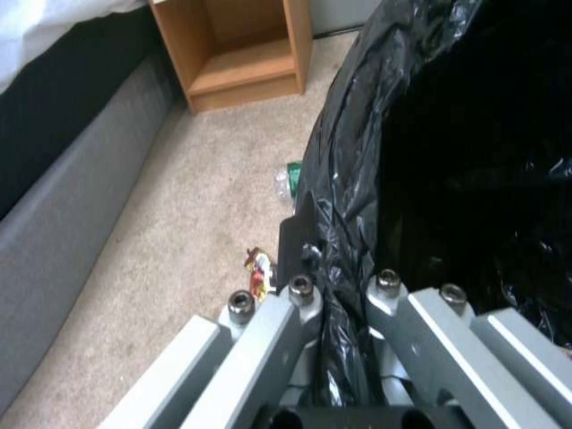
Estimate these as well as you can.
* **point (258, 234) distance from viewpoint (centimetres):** 60.1
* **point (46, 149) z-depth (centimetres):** 57.8
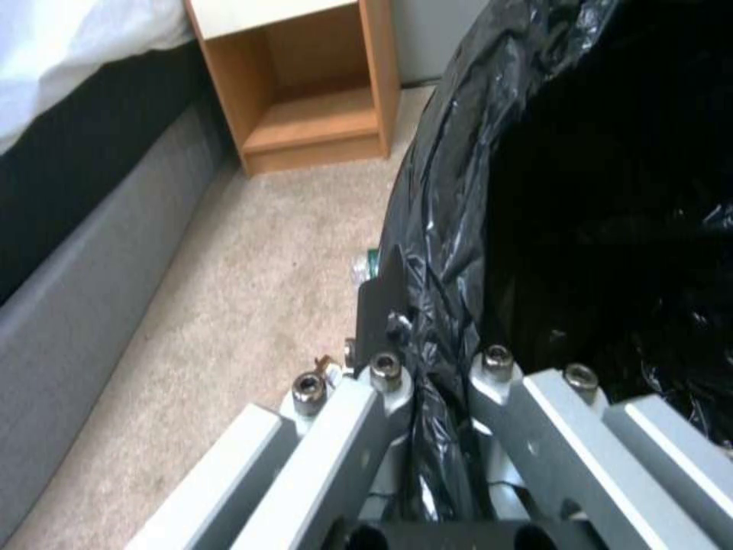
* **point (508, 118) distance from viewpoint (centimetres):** 11.3
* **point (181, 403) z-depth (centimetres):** 58.8
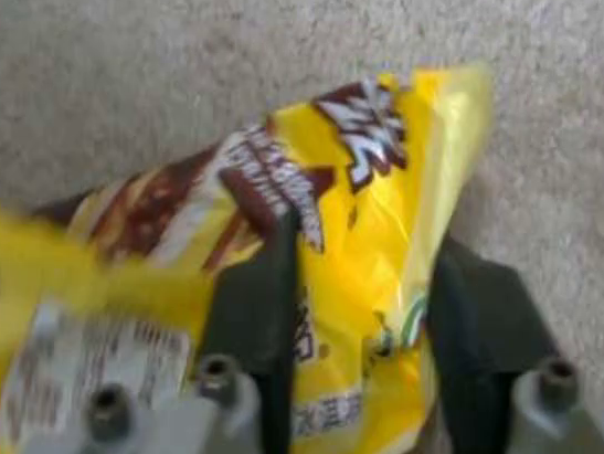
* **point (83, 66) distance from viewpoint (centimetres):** 17.5
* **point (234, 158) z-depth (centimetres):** 13.5
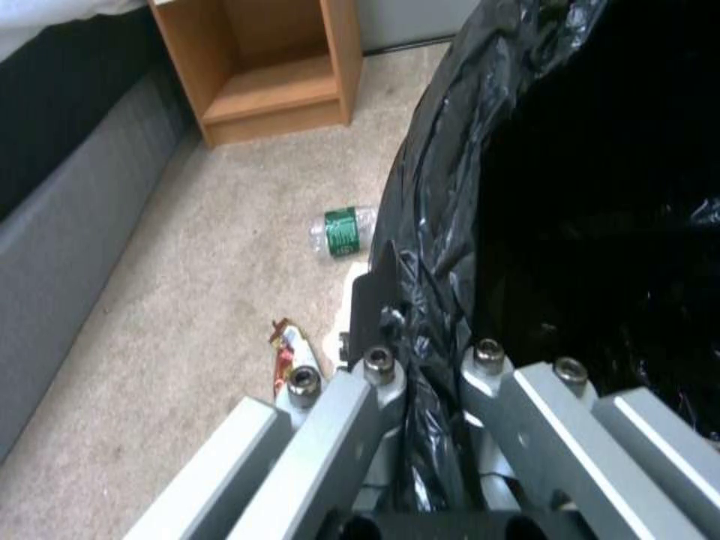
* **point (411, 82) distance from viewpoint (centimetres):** 94.4
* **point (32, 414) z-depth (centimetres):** 57.7
